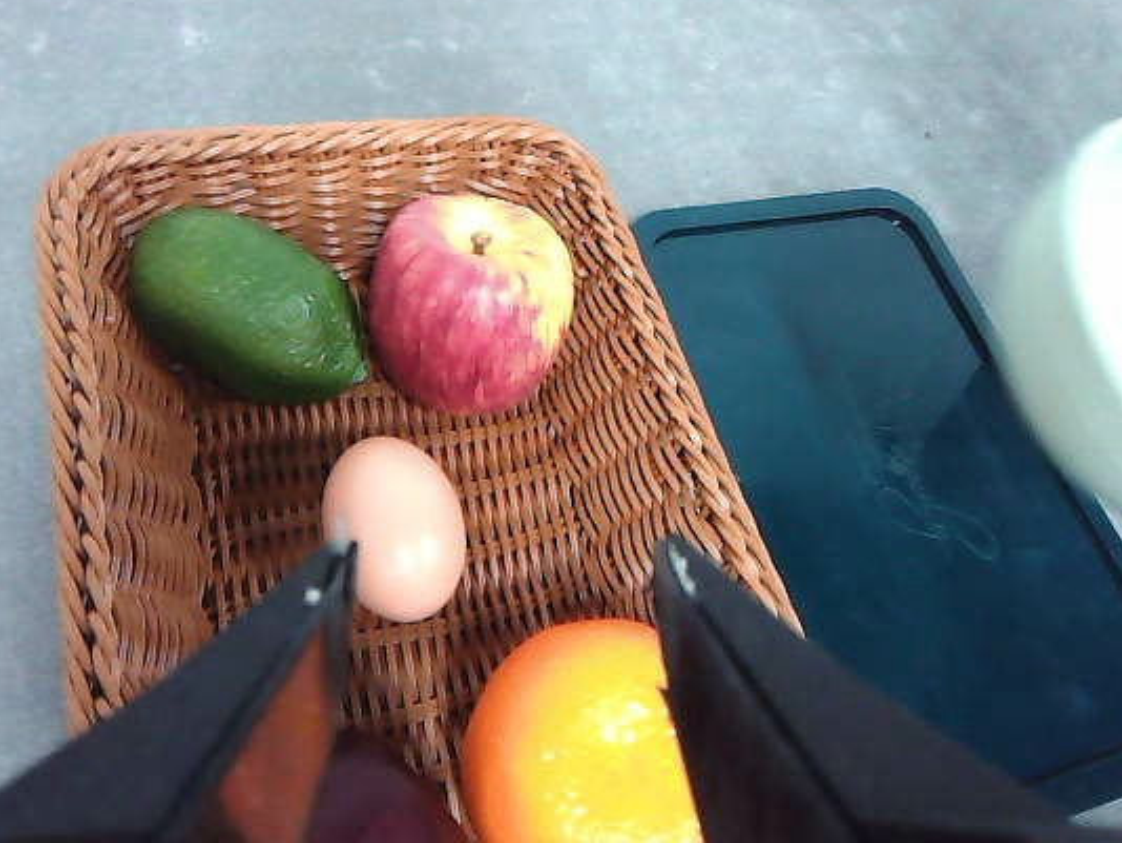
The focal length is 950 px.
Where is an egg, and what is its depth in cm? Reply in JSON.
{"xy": [393, 528], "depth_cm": 28.6}
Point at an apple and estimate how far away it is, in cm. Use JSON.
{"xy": [473, 299], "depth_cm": 30.0}
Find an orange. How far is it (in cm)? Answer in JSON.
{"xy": [576, 741], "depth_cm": 24.7}
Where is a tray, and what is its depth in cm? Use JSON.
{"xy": [866, 463], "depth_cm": 39.3}
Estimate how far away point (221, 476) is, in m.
0.323
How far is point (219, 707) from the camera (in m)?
0.084
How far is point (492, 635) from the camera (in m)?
0.316
